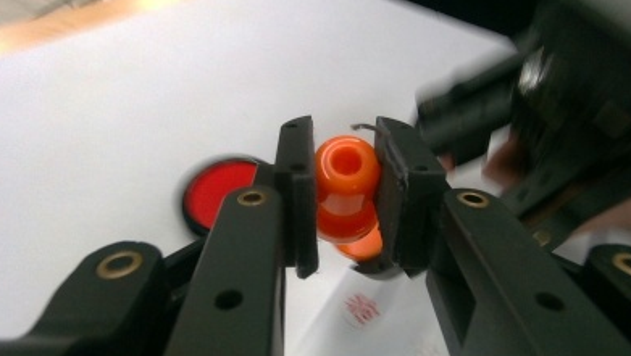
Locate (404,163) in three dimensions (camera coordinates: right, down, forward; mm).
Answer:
(23, -4, 90)

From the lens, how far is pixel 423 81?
356 mm

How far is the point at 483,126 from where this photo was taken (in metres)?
0.151

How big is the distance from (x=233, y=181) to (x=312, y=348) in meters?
0.109

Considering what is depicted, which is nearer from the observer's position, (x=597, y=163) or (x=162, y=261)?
(x=162, y=261)

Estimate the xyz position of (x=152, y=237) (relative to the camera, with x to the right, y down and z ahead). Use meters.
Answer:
(-0.095, 0.035, 0.203)

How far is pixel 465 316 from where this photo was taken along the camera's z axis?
0.074 metres

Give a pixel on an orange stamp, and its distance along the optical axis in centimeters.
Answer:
[346, 187], 10.6 centimeters

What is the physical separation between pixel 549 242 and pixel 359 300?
0.333 feet

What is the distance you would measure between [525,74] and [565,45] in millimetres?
19

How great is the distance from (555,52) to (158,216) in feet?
0.709

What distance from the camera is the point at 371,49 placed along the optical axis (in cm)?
38.8

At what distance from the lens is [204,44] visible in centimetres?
35.3

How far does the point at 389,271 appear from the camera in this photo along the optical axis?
143 millimetres

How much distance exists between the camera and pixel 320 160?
10.8cm

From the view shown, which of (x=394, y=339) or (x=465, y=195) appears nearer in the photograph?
(x=465, y=195)

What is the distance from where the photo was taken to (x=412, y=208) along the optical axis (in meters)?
0.089

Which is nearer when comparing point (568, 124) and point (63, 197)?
point (568, 124)
